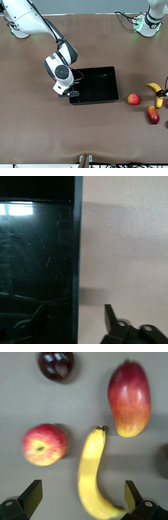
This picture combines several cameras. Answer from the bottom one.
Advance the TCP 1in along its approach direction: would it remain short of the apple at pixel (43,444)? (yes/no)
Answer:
yes
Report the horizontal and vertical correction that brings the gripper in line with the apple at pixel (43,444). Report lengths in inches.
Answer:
2.7in left / 1.6in up
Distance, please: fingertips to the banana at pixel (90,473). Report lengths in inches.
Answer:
3.7in
